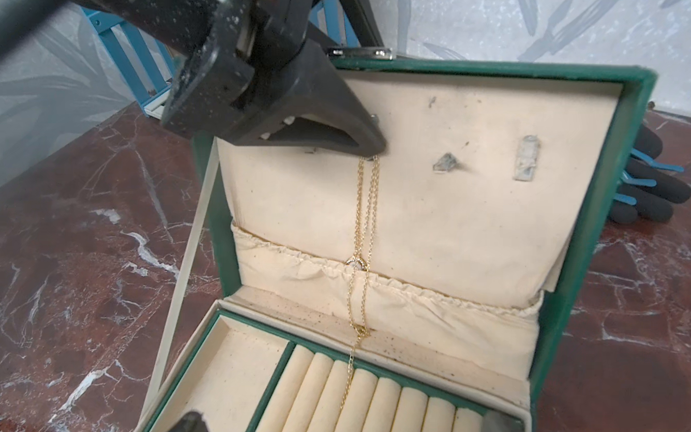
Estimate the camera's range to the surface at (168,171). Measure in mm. 481 millimetres
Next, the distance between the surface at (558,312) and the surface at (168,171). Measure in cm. 47.6 centimetres
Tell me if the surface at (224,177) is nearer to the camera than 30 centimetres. Yep
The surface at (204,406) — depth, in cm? 23.6 centimetres
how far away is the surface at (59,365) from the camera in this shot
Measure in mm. 319 millimetres
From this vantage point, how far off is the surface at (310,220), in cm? 23.3 centimetres
